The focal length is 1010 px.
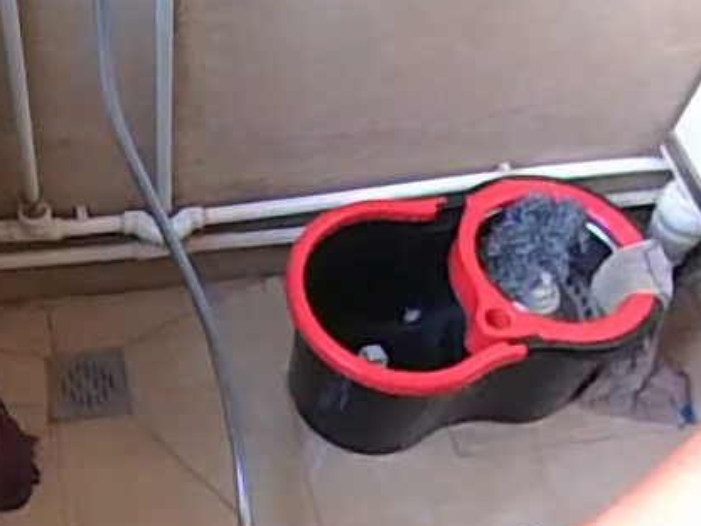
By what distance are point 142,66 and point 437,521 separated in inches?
24.82

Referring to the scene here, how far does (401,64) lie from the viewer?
42.22 inches

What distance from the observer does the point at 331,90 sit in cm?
108.0

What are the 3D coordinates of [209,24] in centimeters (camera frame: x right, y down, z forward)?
(-13.8, -23.4, 97.1)

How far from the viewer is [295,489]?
1.210m

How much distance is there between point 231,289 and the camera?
1.327 metres

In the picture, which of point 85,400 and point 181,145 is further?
point 85,400

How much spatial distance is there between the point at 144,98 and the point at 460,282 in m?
0.427

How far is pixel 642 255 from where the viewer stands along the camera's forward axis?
1183 mm

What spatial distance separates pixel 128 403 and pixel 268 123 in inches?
15.38

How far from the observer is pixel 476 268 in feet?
3.915

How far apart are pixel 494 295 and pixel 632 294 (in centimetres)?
14.2

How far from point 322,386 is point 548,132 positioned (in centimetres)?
39.2

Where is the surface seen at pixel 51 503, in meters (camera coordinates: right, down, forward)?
(-0.343, 0.277, 1.128)

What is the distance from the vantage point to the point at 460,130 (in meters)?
1.189

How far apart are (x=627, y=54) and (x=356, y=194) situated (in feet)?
1.072

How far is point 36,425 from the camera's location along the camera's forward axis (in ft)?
3.819

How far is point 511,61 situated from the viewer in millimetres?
1092

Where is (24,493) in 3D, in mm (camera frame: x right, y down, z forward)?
(-372, 264, 1117)
